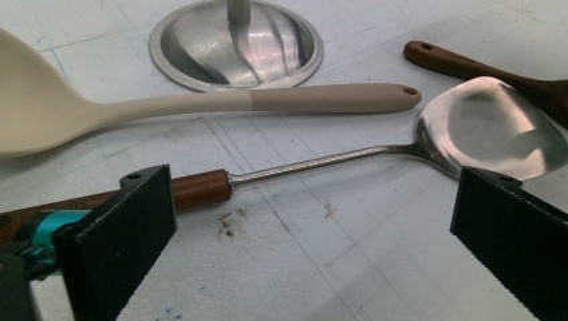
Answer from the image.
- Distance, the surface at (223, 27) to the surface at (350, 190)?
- Around 0.182 metres, point to point.
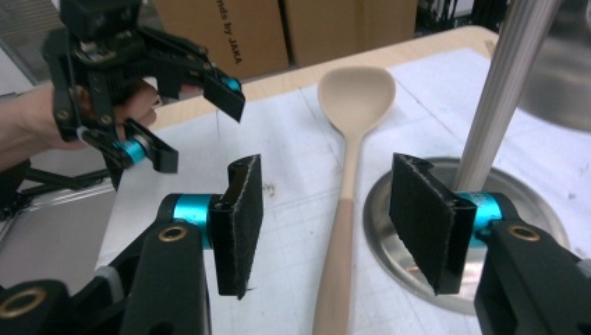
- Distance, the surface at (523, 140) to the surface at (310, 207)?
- Around 0.223 metres, point to point.
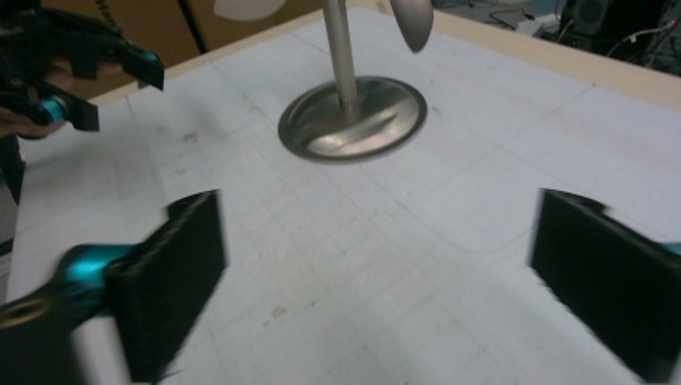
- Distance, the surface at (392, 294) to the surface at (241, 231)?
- Around 0.123 metres, point to point.
